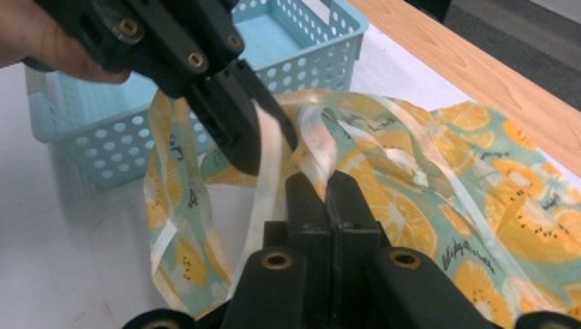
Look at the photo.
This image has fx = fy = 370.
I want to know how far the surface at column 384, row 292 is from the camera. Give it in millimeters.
The surface at column 384, row 292 lies at roughly 64 mm from the camera.
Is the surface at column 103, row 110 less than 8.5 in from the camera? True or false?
False.
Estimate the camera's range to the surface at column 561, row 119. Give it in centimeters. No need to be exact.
Seen from the camera, the surface at column 561, row 119 lies at a depth of 40 cm.
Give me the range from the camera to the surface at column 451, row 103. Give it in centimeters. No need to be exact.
The depth of the surface at column 451, row 103 is 39 cm.
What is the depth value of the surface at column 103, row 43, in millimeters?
From the lens, the surface at column 103, row 43 is about 112 mm away.
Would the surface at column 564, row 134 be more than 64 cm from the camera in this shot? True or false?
False.
